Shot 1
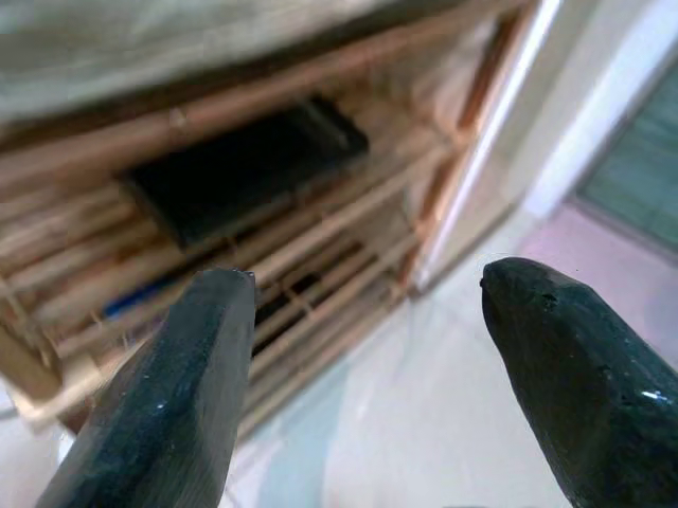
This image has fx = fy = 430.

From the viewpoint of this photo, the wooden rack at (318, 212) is 48.6 cm away.
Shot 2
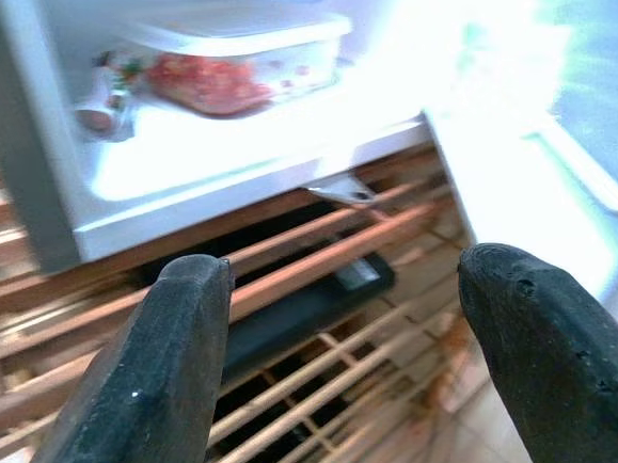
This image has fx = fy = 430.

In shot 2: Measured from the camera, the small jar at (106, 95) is 27.9 cm away.
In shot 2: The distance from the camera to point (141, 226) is 26.1 cm.
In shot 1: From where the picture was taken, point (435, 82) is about 60.5 cm away.
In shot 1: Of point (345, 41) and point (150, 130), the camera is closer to point (150, 130).
